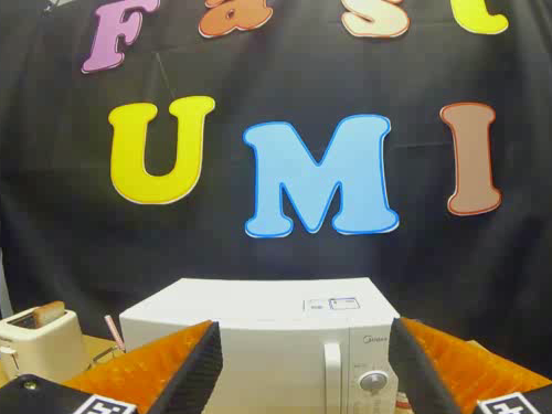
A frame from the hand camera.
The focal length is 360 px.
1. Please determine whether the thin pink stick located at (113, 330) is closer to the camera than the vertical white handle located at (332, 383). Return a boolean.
false
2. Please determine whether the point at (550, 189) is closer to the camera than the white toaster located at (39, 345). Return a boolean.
false
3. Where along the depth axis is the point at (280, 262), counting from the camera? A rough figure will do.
The point at (280, 262) is at a depth of 818 millimeters.
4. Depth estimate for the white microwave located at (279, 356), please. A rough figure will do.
The range from the camera to the white microwave located at (279, 356) is 427 millimeters.
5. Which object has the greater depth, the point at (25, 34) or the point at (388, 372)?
Of the point at (25, 34) and the point at (388, 372), the more remote from the camera is the point at (25, 34).
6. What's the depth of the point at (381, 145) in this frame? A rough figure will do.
The distance from the camera to the point at (381, 145) is 788 millimeters.
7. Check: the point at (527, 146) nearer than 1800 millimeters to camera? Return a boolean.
true
